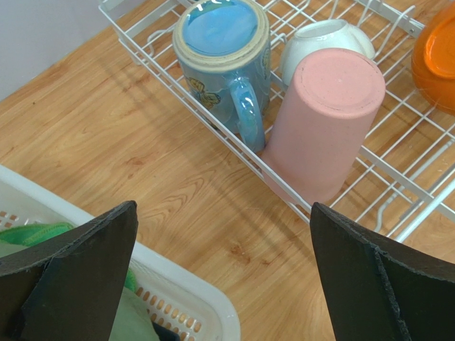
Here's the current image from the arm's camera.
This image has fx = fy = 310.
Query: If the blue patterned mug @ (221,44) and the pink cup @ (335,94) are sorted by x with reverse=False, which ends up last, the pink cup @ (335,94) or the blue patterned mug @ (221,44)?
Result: the pink cup
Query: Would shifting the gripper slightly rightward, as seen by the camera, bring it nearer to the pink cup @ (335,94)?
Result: yes
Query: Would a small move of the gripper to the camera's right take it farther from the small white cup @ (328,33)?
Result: no
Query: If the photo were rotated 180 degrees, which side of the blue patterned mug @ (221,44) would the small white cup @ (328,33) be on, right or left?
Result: left
